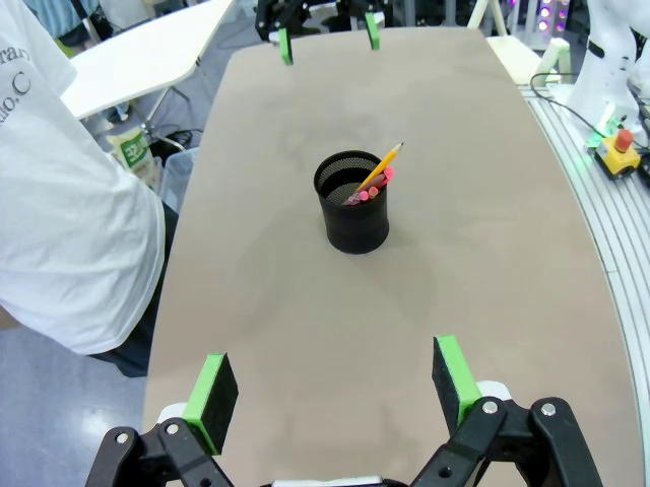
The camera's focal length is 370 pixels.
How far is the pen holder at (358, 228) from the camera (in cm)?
45.3
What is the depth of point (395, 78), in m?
0.64
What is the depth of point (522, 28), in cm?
205.1
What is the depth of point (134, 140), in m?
1.67
